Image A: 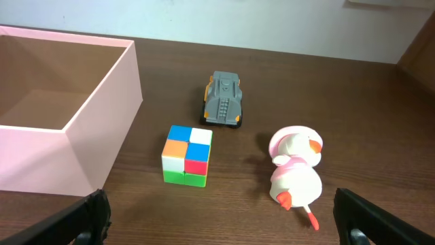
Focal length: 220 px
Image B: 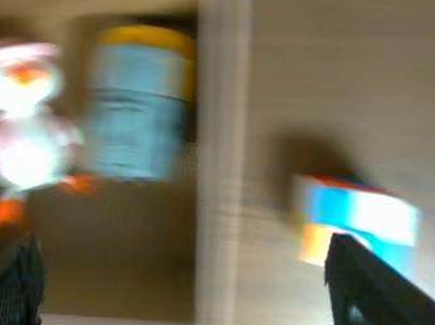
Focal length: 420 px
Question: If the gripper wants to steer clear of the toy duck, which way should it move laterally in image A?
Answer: left

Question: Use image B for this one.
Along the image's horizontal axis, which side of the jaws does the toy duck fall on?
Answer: left

